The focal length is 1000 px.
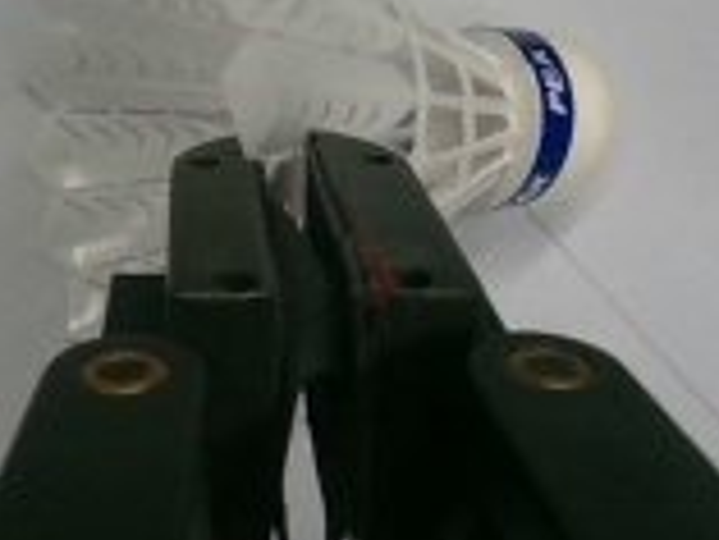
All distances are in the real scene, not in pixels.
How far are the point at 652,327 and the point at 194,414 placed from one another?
4.33 inches

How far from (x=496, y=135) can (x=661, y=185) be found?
0.191ft

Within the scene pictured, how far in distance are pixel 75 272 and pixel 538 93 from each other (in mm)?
64

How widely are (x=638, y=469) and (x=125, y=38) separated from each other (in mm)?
89

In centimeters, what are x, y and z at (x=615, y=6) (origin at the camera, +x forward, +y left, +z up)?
(17.8, -4.3, 4.5)

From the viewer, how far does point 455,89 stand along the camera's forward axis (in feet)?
0.392

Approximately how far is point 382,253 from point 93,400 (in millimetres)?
30

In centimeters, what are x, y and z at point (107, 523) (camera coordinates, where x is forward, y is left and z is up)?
(6.1, 1.6, -1.6)

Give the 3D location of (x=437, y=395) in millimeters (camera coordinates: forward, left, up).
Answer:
(86, -6, -11)

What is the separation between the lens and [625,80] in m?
0.175

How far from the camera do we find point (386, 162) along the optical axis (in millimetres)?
108

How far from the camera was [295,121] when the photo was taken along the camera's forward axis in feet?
0.370

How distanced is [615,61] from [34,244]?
0.334 ft

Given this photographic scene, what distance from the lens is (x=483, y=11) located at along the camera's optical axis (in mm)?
168

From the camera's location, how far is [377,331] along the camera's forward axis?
0.084 m

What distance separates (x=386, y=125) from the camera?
117 millimetres

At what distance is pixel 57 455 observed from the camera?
2.62 inches

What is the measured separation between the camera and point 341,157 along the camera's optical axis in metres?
0.107
